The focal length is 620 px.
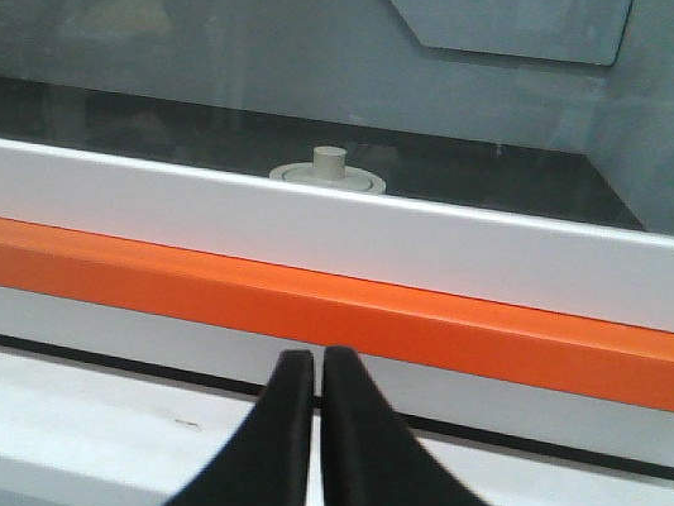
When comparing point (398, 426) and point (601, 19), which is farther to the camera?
point (601, 19)

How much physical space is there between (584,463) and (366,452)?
0.25m

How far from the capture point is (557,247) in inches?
9.97

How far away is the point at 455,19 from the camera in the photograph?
851 millimetres

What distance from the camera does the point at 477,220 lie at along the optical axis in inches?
10.00

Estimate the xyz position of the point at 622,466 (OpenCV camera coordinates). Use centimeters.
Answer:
(12.9, 9.6, 29.1)

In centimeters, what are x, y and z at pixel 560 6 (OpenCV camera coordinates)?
(29.1, -32.1, 82.2)

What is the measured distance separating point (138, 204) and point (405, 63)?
0.68m

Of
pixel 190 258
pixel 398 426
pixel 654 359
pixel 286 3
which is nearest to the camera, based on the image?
pixel 398 426

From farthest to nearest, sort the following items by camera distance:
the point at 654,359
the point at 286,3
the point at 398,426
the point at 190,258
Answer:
the point at 286,3 > the point at 190,258 > the point at 654,359 > the point at 398,426

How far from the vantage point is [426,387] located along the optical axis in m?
0.29

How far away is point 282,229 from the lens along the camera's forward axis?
273 millimetres

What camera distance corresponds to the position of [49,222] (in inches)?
11.51

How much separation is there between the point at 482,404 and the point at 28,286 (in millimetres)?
211

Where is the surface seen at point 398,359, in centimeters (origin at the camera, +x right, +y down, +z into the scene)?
(2.8, 4.8, 28.3)

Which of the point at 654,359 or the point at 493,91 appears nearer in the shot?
the point at 654,359

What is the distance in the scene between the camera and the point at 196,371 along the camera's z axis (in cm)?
30.9

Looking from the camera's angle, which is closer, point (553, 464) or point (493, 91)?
point (553, 464)

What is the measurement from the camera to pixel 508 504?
26.5 centimetres

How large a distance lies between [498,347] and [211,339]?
5.14 inches

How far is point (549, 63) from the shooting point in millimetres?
861

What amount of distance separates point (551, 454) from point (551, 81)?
694 millimetres

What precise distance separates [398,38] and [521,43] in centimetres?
16.5
